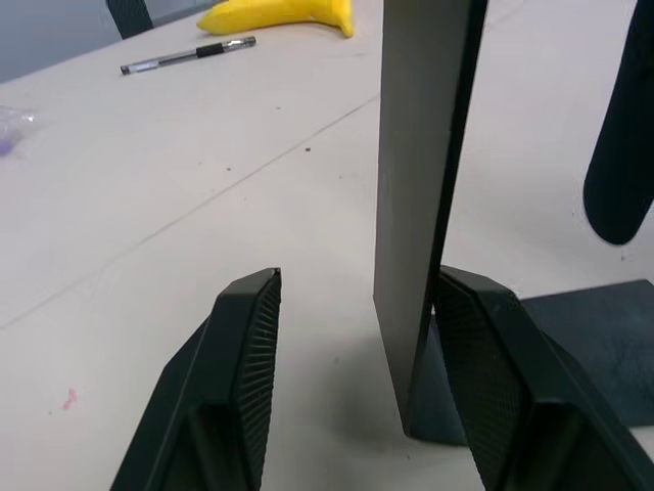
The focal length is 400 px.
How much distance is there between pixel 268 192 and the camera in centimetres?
23.7

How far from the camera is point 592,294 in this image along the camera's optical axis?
0.511 ft

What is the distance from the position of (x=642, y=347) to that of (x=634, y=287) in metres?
0.03

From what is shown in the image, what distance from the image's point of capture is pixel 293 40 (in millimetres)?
429

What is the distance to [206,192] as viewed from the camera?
24.5 cm

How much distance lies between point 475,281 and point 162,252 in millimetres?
177

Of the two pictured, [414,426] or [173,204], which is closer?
[414,426]

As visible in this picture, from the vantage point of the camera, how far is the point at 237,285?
0.08 metres

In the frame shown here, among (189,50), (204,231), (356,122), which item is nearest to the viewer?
(204,231)

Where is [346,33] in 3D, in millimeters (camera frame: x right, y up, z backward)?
(26, 221, -412)

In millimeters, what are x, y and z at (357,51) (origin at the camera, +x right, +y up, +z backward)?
(34, 187, -380)

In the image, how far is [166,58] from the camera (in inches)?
16.77

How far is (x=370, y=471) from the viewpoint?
11.9 cm

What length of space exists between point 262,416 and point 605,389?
123 millimetres

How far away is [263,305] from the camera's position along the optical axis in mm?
75

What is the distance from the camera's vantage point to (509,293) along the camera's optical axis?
7.2 cm

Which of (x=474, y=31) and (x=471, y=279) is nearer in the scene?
(x=474, y=31)

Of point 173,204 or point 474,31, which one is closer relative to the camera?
point 474,31

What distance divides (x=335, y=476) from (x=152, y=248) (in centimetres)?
15.1

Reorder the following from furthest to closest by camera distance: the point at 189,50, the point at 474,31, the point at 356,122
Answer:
the point at 189,50, the point at 356,122, the point at 474,31

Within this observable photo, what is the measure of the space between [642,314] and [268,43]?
41.7 centimetres

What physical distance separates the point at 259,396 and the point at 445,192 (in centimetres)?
4.6

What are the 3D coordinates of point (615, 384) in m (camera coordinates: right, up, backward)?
(0.099, -0.046, -0.132)
